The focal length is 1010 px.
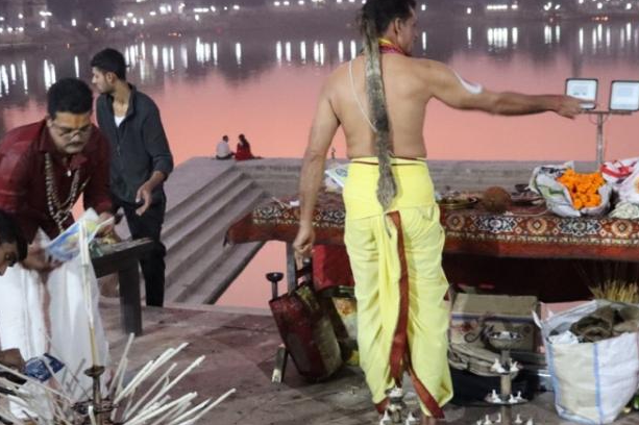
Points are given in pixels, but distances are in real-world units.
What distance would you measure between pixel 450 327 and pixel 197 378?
149 cm

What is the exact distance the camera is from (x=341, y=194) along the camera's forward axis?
634 centimetres

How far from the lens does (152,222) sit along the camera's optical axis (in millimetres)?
7141

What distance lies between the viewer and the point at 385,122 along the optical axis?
15.3 feet

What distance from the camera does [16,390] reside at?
436 centimetres

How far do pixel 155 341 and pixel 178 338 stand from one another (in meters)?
0.16

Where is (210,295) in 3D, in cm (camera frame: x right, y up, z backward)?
(-150, -114, -1392)

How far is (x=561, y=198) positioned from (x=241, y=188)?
11.6 m

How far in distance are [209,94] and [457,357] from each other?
49656mm

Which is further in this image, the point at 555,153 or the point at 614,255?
the point at 555,153

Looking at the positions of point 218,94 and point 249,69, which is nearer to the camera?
point 218,94

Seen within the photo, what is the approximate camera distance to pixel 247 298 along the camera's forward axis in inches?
640

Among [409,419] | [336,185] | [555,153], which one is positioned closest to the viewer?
[409,419]

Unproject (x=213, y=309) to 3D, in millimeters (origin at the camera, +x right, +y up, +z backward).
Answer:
(-804, -737, -7686)

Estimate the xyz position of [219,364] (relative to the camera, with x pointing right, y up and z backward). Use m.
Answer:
(-0.60, -0.91, -6.07)

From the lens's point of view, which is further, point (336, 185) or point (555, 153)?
point (555, 153)

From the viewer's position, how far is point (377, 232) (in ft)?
15.6

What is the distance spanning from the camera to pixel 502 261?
686 centimetres

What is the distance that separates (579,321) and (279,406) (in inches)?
64.0

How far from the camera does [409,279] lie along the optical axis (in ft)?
15.7

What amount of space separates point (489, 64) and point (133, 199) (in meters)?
64.1

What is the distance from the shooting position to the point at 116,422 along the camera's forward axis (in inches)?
190

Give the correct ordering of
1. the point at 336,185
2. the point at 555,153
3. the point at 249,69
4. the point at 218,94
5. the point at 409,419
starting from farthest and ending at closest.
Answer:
the point at 249,69, the point at 218,94, the point at 555,153, the point at 336,185, the point at 409,419
